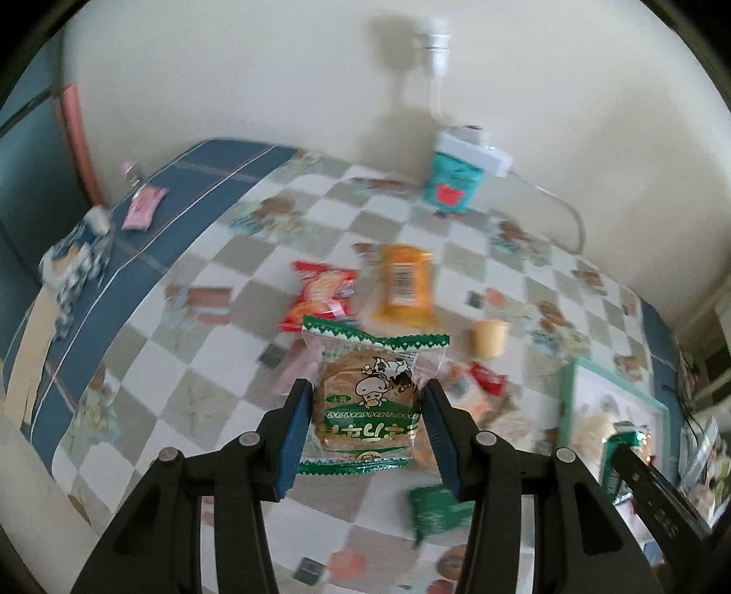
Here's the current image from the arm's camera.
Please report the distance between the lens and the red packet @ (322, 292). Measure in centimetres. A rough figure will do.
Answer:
25 cm.
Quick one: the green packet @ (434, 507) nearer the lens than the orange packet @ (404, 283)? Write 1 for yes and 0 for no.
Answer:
1
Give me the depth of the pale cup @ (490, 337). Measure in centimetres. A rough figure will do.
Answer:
27 cm.
